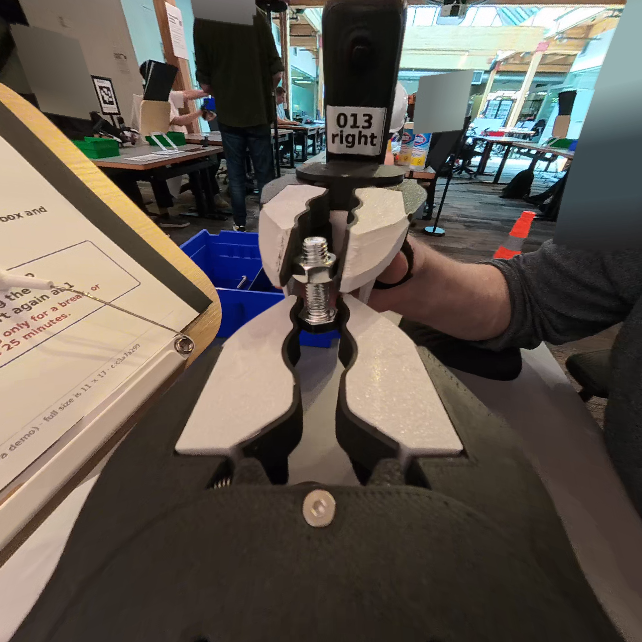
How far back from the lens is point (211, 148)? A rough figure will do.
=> 249 cm
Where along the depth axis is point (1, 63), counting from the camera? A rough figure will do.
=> 433 cm
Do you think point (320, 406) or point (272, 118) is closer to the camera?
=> point (320, 406)
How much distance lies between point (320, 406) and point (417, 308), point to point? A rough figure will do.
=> 17 cm
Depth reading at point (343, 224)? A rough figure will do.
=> 18 cm
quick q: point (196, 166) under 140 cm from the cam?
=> no
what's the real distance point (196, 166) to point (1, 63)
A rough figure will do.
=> 531 cm
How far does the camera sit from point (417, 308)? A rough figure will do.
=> 29 cm
